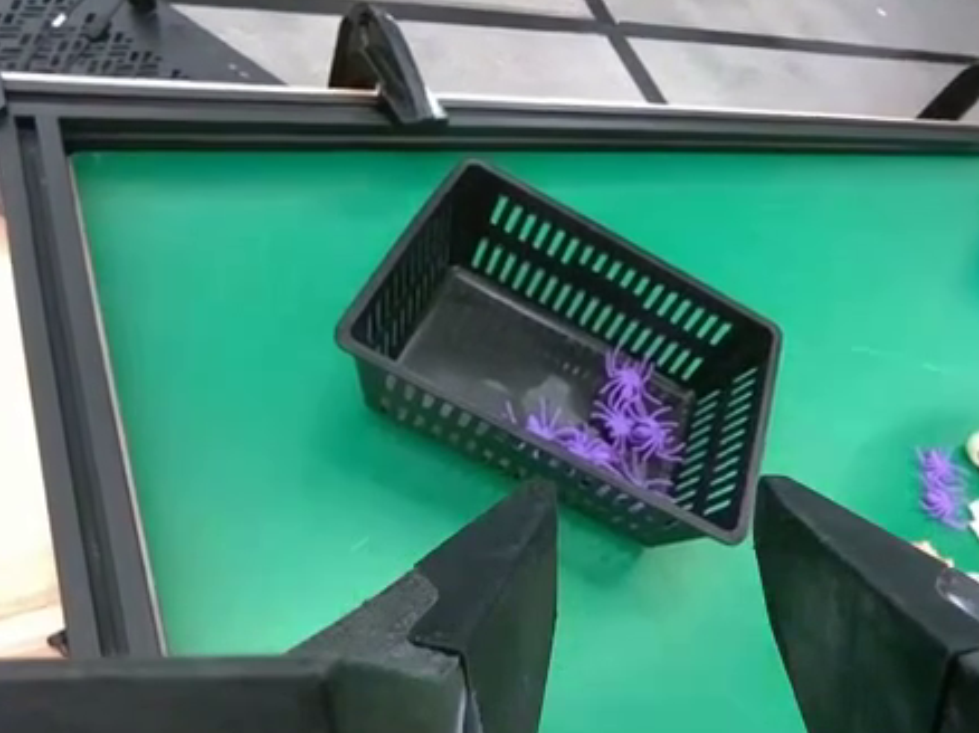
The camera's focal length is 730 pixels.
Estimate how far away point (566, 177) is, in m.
0.40
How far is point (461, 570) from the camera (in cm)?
7.4
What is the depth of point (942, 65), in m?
3.16
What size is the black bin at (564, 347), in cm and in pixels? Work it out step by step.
Physical span ≈ 15.4 cm
Opposite edges: (383, 264), (761, 453)
Span in the image = √((761 - 383)² + (453 - 264)²) = 423 px
